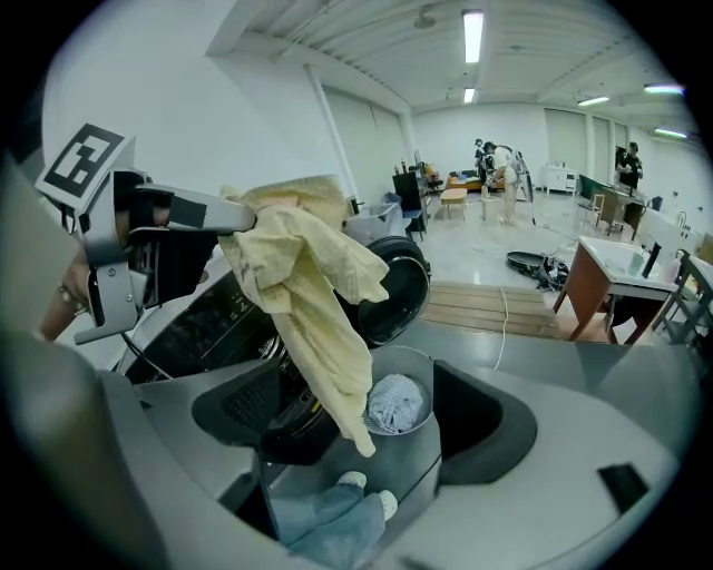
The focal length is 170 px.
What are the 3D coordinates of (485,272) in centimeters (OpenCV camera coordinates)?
(139.9, -10.2, 158.4)

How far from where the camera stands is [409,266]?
1.977 ft

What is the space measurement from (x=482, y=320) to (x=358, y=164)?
2490 mm

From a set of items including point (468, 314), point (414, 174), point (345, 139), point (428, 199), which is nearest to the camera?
point (468, 314)

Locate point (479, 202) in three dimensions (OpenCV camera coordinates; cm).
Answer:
(304.7, -198.6, 342.4)

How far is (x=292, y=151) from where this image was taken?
121.8 cm

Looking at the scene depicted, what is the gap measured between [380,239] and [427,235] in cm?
251.0

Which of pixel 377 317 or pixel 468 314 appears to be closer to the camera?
pixel 377 317

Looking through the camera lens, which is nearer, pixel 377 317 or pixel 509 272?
pixel 377 317

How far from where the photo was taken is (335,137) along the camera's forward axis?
1.580m

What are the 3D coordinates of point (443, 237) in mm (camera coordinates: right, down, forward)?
(1381, -701, 2468)

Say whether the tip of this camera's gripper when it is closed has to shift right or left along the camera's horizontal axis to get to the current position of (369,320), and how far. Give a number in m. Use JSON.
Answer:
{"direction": "right", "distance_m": 0.049}

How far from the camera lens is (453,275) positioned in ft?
5.609

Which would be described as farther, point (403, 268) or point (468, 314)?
point (468, 314)

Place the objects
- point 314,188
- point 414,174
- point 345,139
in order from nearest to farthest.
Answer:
point 314,188 < point 345,139 < point 414,174

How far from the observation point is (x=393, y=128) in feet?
10.609

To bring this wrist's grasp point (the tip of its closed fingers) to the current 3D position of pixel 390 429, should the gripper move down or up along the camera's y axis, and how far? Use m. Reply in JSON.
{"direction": "down", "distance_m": 0.576}

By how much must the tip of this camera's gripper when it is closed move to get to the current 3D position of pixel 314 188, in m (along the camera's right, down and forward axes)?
(-0.037, -0.148, 0.050)

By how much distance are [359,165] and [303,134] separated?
1128 millimetres

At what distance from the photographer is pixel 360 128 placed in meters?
2.175

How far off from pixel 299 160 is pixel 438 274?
184.2 cm

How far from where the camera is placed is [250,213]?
0.130 metres

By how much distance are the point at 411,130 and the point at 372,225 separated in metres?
4.551

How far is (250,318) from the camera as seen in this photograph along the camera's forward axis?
342 mm

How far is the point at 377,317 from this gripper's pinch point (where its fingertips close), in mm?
518

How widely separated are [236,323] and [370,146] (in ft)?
10.691

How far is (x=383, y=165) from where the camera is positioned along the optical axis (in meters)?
2.842
